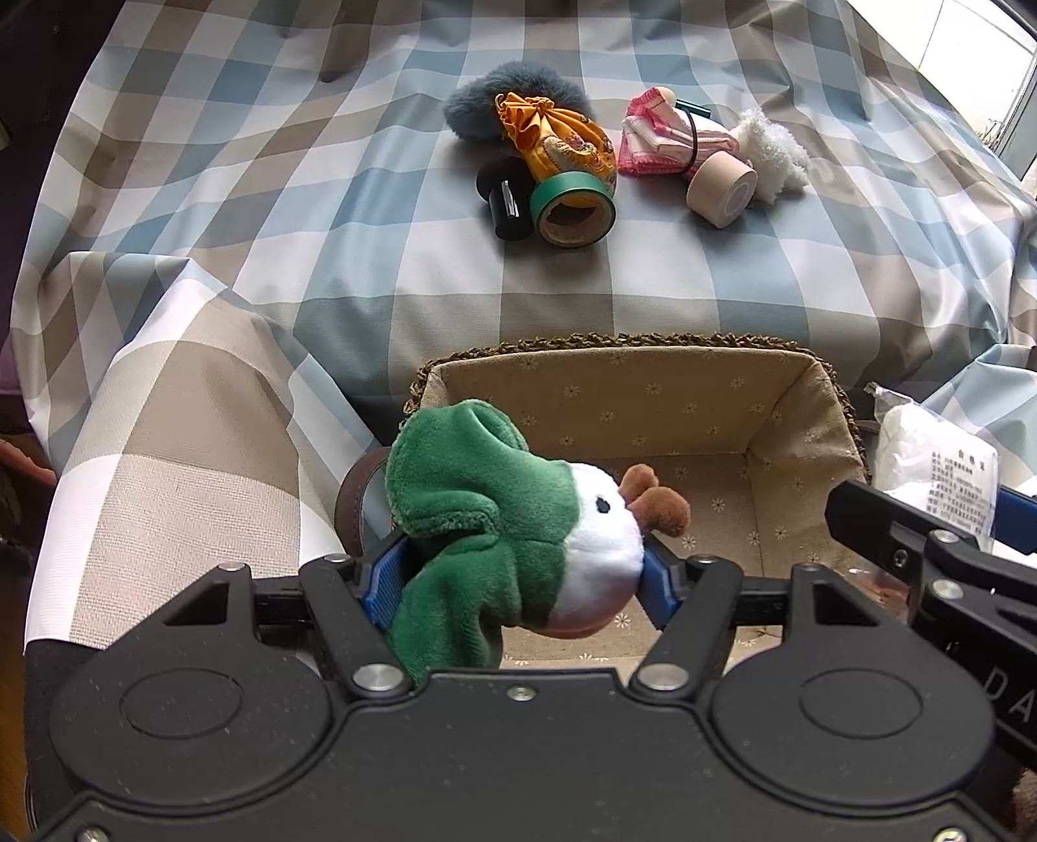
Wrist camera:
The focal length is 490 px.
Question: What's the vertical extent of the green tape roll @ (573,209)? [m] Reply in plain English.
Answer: As it sits, the green tape roll @ (573,209) is 0.047m tall.

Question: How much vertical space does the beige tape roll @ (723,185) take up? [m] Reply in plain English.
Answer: As it sits, the beige tape roll @ (723,185) is 0.045m tall.

